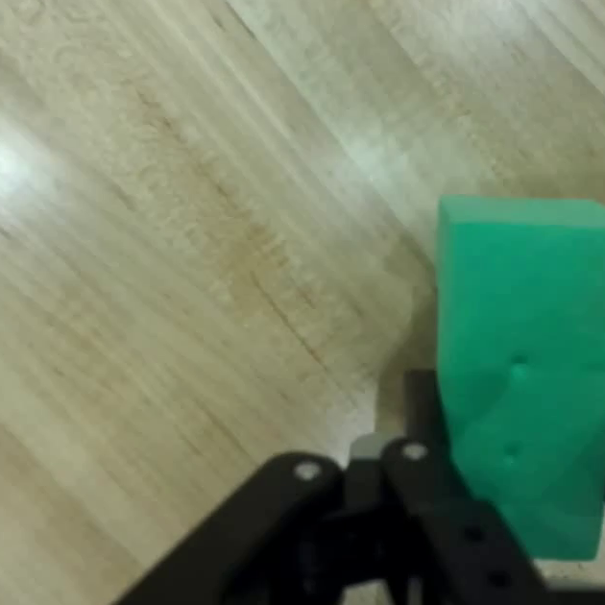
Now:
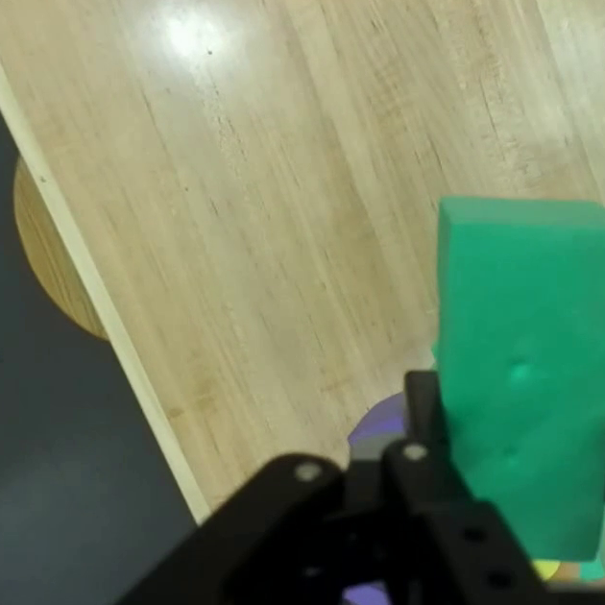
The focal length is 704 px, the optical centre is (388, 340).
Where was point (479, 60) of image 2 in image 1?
[231, 233]
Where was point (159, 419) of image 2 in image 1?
out of view
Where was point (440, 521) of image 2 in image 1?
on the gripper
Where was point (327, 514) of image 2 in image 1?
on the gripper
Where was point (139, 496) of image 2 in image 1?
out of view
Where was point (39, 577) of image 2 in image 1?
out of view
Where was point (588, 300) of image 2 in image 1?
moved
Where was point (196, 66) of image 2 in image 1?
out of view
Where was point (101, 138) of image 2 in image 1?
out of view
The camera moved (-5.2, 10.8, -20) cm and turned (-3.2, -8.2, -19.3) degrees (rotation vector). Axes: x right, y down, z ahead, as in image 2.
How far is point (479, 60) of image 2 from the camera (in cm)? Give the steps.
Match in image 1: (231, 233)
Lens distortion: small
Corrected for the turn = (231, 233) rotated by (3.2, 8.2, 19.3) degrees = (381, 166)
Parallax in y = 166 − 60 = 106 px
Pixels from centre = 166 − 340 = -174 px
Depth = (focal length × move down − pixels from centre × move ahead) ÷ parallax = (704 × 10.8 − (-174) × (-20)) ÷ 106 = (7603.2 − 3480) ÷ 106 = 4123.2 ÷ 106 = 38.9 cm
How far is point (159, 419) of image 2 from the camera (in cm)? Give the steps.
Match in image 1: out of view, so can't triangulate
Depth by eye ≈ 53.7 cm
